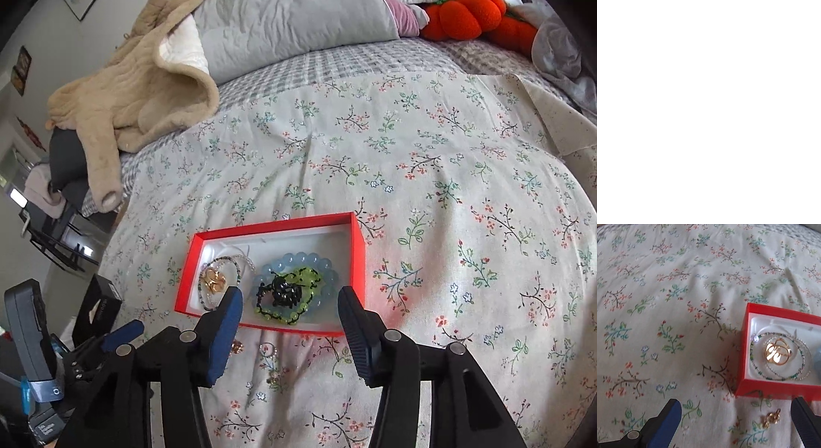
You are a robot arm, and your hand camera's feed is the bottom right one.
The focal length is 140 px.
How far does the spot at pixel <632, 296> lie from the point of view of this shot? Roughly 0.260 m
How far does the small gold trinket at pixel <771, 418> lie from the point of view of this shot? Roughly 0.164 m
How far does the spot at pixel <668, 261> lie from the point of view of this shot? Roughly 0.333 m
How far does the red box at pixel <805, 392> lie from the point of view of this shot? Roughly 0.143 m
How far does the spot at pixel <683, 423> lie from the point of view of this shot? Roughly 0.160 m
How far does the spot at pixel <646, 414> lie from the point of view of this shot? Roughly 0.162 m
